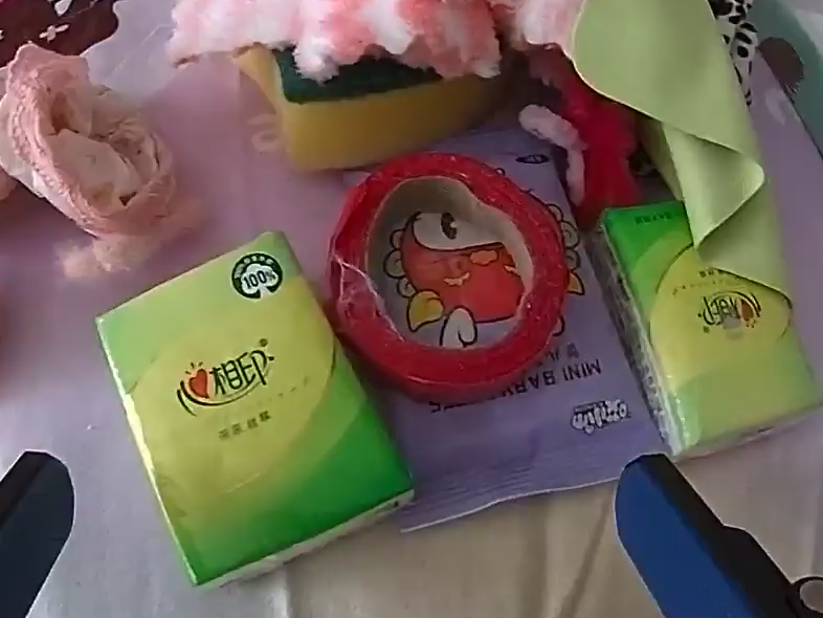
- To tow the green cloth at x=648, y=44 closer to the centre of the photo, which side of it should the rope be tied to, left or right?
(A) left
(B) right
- A
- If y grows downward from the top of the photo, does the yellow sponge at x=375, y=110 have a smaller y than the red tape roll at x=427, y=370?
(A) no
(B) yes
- B
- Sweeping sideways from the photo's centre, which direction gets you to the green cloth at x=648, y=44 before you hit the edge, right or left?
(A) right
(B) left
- A
